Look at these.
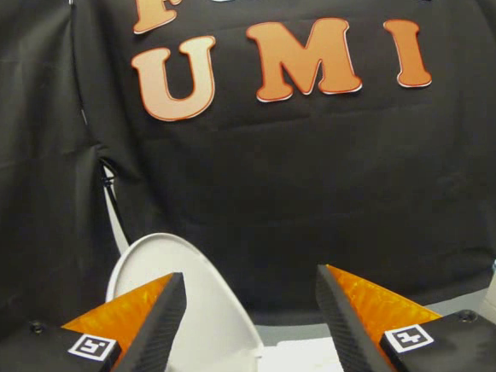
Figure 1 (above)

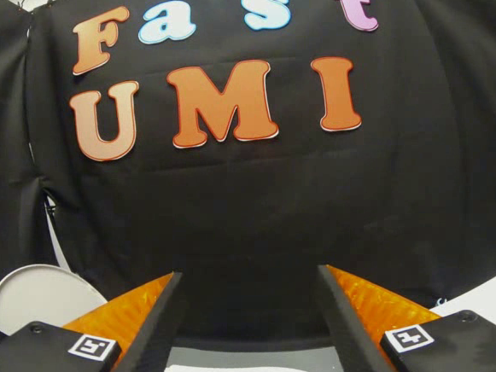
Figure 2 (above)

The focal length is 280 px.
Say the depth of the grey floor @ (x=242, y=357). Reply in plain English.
Its depth is about 1264 mm.
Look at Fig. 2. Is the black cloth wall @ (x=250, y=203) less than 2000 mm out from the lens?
yes
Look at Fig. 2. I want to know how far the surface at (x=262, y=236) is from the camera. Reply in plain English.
Depth: 1080 mm.
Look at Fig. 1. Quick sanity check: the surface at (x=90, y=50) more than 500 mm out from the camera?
yes
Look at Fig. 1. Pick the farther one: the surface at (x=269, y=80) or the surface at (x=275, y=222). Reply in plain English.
It's the surface at (x=275, y=222).
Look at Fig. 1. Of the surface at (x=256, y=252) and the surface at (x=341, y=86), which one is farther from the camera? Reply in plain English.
My answer is the surface at (x=256, y=252).
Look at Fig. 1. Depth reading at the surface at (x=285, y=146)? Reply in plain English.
The surface at (x=285, y=146) sits about 1009 mm away.
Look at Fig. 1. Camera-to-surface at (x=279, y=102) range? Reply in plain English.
Approximately 962 mm.
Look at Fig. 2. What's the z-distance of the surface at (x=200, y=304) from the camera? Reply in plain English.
Approximately 1193 mm.
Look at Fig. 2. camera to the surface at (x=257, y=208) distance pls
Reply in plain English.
Roughly 1057 mm from the viewpoint.
